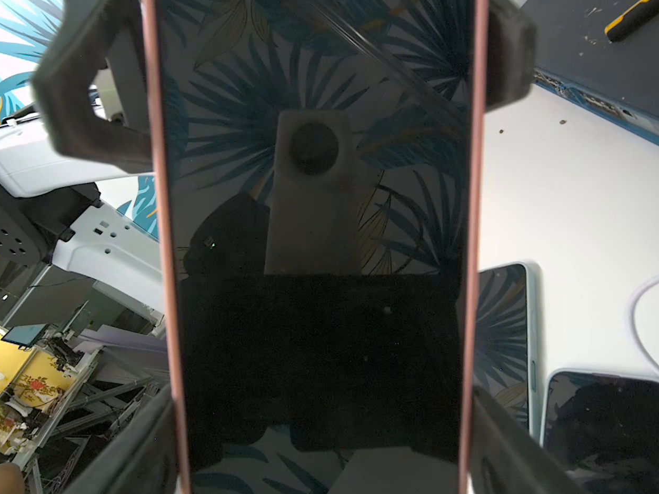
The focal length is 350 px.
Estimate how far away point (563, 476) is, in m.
0.065
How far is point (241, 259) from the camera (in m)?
0.081
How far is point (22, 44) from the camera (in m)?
0.594
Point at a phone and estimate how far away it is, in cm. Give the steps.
Location: (315, 1)
Endpoints: (158, 207), (477, 207)
Apparent size = 477 - 158 = 319 px
Physical size ≈ 7.1 cm
Distance from the camera = focal length * physical size / apparent size = 350 * 7.1 / 319 = 7.8 cm
